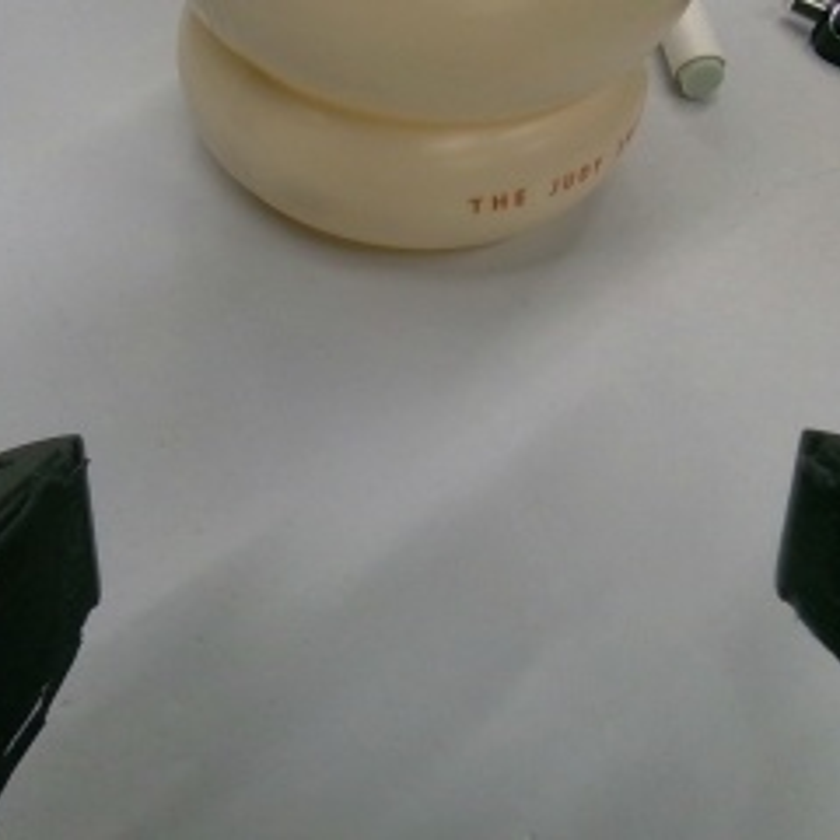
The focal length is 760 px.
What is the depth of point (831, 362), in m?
0.159
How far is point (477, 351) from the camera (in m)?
0.156
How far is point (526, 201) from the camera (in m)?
0.148
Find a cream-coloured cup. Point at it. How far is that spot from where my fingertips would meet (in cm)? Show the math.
Where the fingertips would meet: pixel (422, 470), depth ≈ 11.4 cm
Cream-coloured cup: pixel (414, 61), depth ≈ 12.0 cm
Forward = object depth − fingertip depth = 12.0 − 11.4 = 0.6 cm
Right of the fingertips ≈ -0.1 cm
Down from the fingertips ≈ -6.5 cm
Total distance = √(forward² + right² + down²) = √(0.6² + (-0.1)² + (-6.5)²) = 6.5 cm
